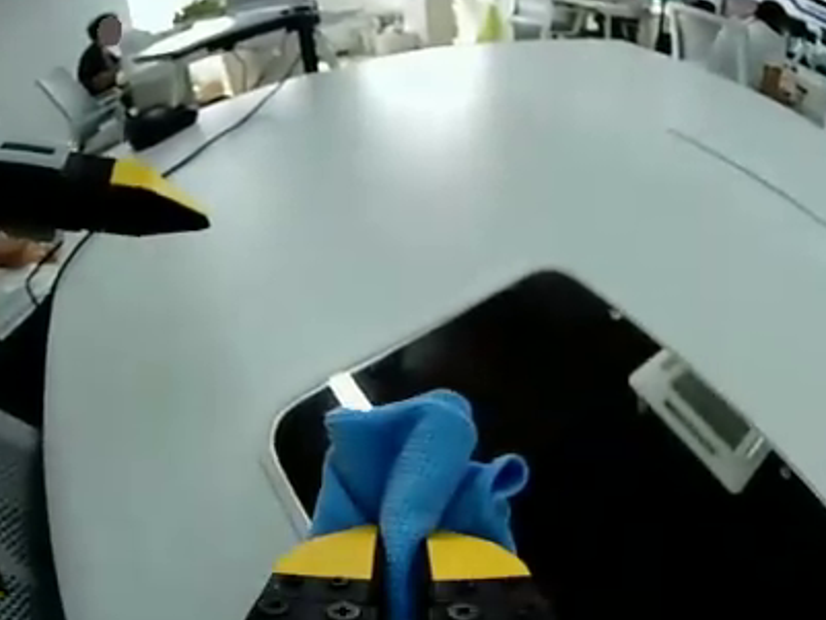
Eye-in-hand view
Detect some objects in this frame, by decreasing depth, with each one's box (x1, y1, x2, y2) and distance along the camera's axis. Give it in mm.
1. white office chair: [35, 66, 124, 152], 1760 mm
2. white rectangular device: [628, 350, 770, 494], 124 mm

